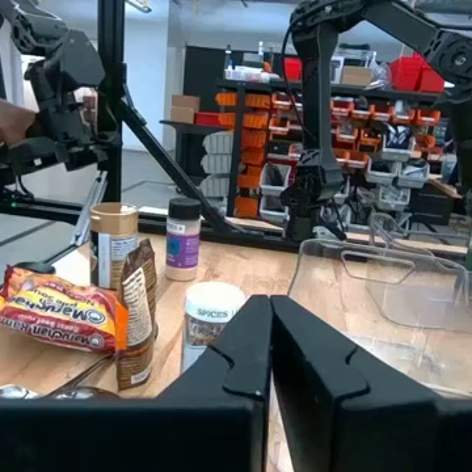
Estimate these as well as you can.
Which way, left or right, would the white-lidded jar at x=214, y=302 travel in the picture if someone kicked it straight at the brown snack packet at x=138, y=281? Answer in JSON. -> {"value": "left"}
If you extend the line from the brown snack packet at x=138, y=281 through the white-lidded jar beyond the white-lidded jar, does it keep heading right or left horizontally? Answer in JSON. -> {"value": "right"}
